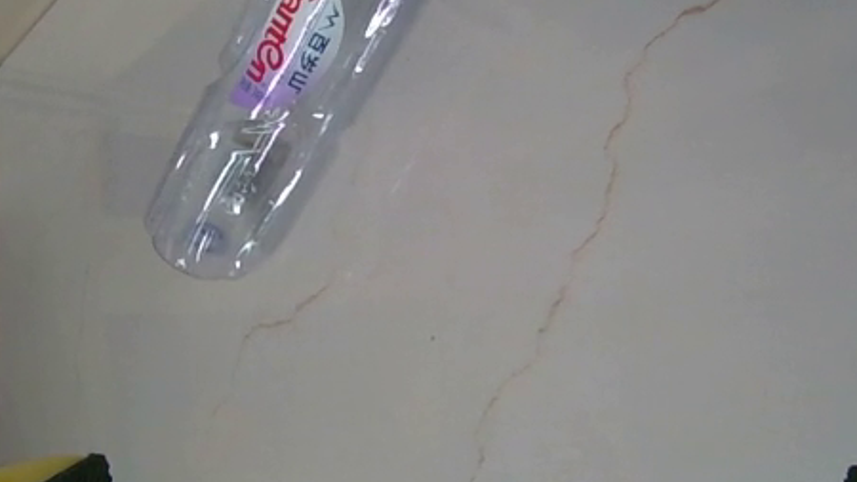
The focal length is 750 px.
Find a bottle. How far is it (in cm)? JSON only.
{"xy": [320, 27], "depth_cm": 26.6}
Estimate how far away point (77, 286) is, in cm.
52.4
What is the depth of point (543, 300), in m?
0.245
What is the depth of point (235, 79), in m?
0.284
